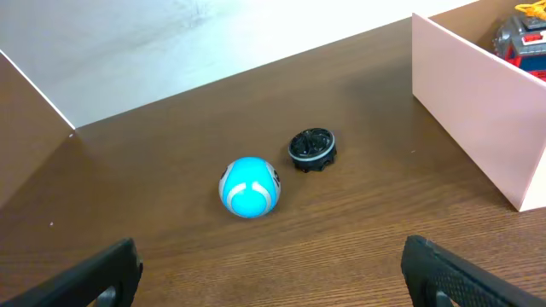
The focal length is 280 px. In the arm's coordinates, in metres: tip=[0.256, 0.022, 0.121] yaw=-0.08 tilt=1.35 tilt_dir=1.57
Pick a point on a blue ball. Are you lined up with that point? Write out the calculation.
Blue ball: at (249, 188)
Going straight down, the gripper lands: below the picture
Error right in the picture ≈ -0.050 m
Error up in the picture ≈ 0.121 m
Picture right, in the arm's axes = (cos(yaw), sin(yaw)) = (cos(-0.08), sin(-0.08)) = (0.997, -0.080)
Picture up, in the arm's axes = (-sin(yaw), cos(yaw)) = (0.080, 0.997)
Move = error right × picture right + error up × picture up = -0.050 × (0.997, -0.080) + 0.121 × (0.080, 0.997) = (-0.040, 0.125) m
New position = tip + move = (0.256, 0.022) + (-0.040, 0.125) = (0.216, 0.147) m
Distance to move = √((-0.040)² + 0.125²) = 0.131 m
Lined up (within 0.02 m)? 0.131 ≥ 0.02, so no
